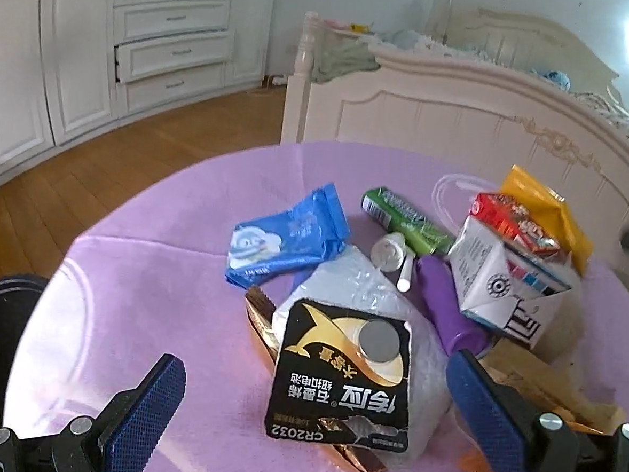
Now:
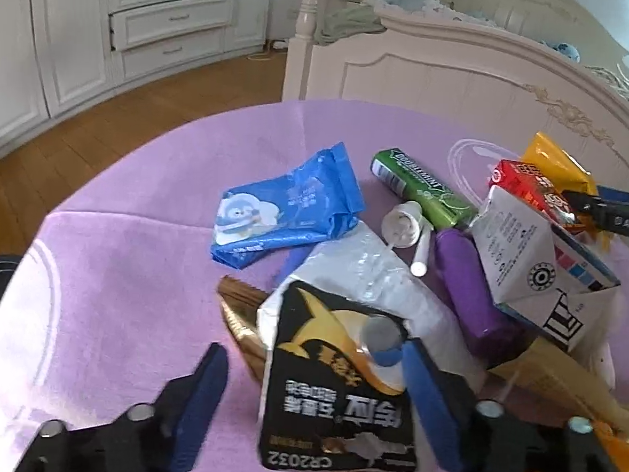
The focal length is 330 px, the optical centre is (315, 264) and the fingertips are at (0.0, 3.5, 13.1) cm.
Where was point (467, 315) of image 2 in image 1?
[443, 322]
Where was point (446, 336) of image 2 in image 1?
[427, 339]
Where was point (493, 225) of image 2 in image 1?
[464, 249]
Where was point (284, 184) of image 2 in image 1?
[285, 218]
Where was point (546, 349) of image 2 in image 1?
[511, 349]
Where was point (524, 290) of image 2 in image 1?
[485, 297]
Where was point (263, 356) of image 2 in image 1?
[271, 355]
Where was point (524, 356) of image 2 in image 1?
[491, 355]
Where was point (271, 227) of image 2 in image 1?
[275, 253]
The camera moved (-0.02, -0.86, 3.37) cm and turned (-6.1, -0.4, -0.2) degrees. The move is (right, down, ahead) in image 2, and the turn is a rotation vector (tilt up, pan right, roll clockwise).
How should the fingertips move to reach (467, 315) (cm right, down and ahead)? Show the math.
Same point in image 1: (443, 322)
Lens distortion: too large to triangulate
Estimated depth ≈ 14.8 cm
Right of the camera ≈ 7.5 cm
Down from the camera ≈ 2.5 cm
Offset = (right, down, depth) − fingertips = (7.5, 2.5, 14.8) − (0.0, 3.5, 13.1) = (7.5, -1.0, 1.7) cm
Between the fingers? no
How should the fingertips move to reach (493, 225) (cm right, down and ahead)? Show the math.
Same point in image 1: (464, 249)
Lens distortion: too large to triangulate
Estimated depth ≈ 15.4 cm
Right of the camera ≈ 9.4 cm
Down from the camera ≈ -2.1 cm
Offset = (right, down, depth) − fingertips = (9.4, -2.1, 15.4) − (0.0, 3.5, 13.1) = (9.4, -5.6, 2.3) cm
Between the fingers? no
